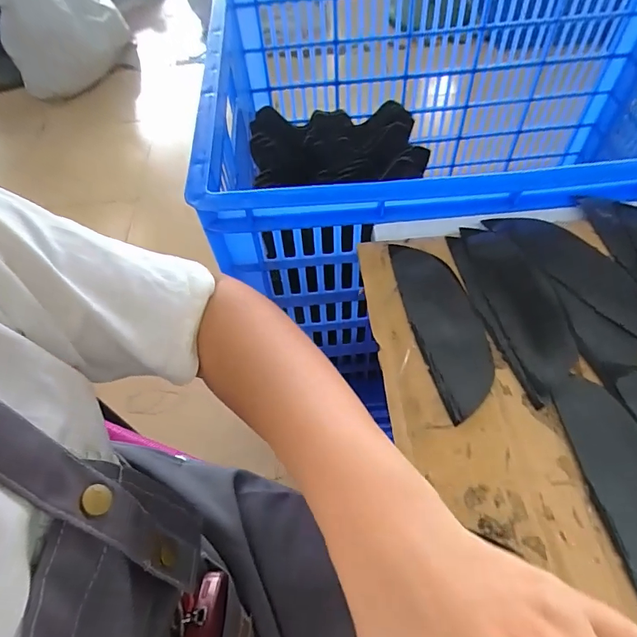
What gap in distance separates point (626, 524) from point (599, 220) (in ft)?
0.761

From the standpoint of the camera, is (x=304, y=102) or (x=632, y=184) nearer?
(x=632, y=184)

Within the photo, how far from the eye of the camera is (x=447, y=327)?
0.308 m

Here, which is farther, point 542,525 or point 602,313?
point 602,313

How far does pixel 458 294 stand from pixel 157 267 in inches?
8.10

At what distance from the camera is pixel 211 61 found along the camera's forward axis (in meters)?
0.472

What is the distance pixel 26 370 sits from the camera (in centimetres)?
20.7

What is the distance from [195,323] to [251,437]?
15.11 inches

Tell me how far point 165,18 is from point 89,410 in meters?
2.659

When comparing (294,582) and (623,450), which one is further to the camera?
(294,582)

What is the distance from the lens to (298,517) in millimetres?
419

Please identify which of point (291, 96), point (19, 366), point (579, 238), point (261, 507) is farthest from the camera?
point (291, 96)

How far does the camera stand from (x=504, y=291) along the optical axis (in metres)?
0.317

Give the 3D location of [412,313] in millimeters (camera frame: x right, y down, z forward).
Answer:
(68, -4, 319)

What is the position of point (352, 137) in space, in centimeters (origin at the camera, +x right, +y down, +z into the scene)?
(5.9, -30.9, 75.7)

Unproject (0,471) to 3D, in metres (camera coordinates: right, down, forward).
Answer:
(-0.132, 0.063, 0.183)

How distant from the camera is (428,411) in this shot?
10.91 inches

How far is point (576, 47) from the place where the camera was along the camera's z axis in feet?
2.378

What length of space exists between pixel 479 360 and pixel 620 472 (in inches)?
3.83

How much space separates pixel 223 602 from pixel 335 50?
76.5 centimetres

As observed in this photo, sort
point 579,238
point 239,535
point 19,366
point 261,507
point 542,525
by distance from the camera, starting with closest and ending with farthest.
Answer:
point 19,366
point 542,525
point 579,238
point 239,535
point 261,507

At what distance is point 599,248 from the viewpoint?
338 mm

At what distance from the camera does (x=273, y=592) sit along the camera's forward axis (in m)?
0.387
